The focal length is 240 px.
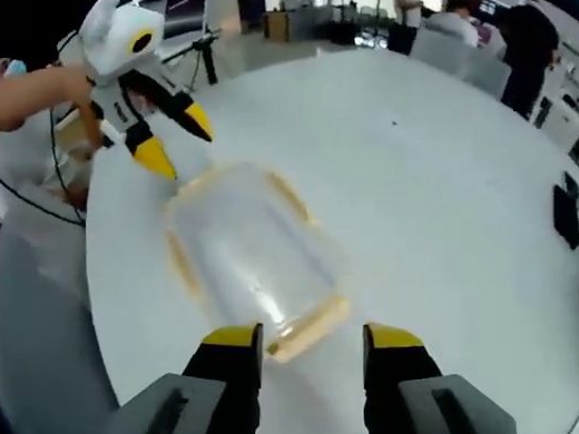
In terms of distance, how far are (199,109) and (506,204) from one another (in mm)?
451

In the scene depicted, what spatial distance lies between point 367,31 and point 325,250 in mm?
4943

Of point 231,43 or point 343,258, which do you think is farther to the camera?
point 231,43

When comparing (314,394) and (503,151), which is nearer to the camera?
(314,394)

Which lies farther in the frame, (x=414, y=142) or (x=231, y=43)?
(x=231, y=43)

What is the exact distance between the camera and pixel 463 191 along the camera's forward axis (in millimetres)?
279

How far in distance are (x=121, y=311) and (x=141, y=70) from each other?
0.277 meters

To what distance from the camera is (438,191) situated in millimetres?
283

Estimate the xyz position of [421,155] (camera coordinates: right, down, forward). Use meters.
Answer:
(0.211, -0.102, 0.331)

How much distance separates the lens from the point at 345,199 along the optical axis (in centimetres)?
28.7

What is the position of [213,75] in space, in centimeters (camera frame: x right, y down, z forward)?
(-30.9, -55.5, 77.5)

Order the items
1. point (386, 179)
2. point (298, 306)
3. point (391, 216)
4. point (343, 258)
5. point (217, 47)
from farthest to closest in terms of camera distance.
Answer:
point (217, 47), point (386, 179), point (391, 216), point (343, 258), point (298, 306)

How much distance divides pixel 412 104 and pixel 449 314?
461 millimetres

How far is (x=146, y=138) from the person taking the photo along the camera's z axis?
7.23 inches

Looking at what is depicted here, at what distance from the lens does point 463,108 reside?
0.448m

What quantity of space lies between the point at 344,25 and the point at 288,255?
16.812 ft

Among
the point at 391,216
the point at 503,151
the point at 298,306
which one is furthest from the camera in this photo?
the point at 503,151

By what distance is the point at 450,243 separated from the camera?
0.234m

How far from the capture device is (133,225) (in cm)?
30.1

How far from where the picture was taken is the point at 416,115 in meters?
0.414

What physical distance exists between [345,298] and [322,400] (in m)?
0.100

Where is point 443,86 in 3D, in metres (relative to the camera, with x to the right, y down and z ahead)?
(0.472, -0.419, 0.541)

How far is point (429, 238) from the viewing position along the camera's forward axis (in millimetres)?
241
